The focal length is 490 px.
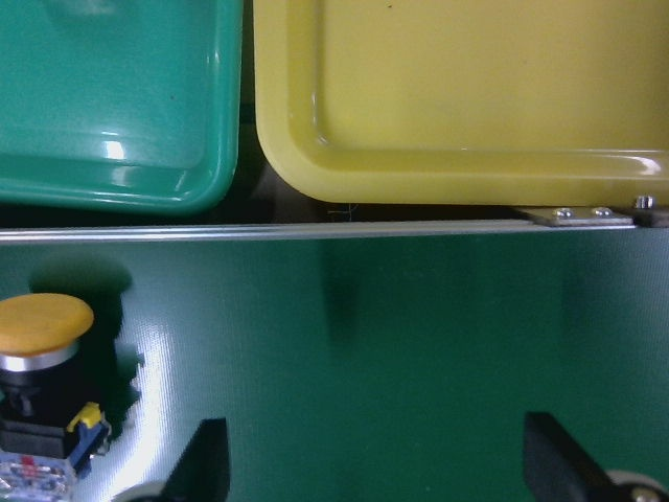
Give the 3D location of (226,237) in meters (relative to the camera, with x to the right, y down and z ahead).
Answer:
(-0.042, -0.005, 0.183)

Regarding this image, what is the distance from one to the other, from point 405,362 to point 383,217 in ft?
0.255

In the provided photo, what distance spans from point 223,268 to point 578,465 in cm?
13.0

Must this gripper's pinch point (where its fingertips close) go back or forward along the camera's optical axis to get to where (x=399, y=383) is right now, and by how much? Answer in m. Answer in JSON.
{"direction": "forward", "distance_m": 0.034}

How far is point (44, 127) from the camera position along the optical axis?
0.244 metres

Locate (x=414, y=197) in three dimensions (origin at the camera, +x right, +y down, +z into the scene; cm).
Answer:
(3.5, -2.4, 21.9)

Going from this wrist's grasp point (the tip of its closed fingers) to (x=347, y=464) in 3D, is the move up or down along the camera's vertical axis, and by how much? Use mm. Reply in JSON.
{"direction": "down", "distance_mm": 31}

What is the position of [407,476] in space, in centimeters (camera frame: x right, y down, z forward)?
(2.9, 9.4, 20.2)

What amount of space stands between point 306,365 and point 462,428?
68mm

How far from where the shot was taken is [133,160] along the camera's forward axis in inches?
9.71

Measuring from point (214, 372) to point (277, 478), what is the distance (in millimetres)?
53

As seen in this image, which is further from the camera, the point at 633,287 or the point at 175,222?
the point at 175,222

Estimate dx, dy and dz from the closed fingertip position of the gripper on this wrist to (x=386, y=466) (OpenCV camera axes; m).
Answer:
(0.009, 0.032, 0.042)

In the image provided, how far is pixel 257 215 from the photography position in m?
0.252

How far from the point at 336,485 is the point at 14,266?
156 mm

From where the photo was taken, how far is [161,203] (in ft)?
0.745

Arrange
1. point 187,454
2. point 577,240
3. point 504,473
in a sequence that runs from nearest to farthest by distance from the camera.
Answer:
point 187,454 < point 577,240 < point 504,473

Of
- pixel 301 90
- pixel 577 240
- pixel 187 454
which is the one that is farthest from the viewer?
pixel 301 90

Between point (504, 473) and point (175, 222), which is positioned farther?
point (175, 222)

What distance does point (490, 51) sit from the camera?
23.1cm

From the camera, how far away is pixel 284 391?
0.641 feet

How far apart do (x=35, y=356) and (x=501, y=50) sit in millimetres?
234

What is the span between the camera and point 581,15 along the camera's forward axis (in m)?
0.226

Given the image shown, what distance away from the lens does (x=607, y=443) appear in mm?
198

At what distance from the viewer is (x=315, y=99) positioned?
0.234 metres

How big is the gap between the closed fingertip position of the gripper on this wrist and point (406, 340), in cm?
4.0

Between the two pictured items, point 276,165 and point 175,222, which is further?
point 175,222
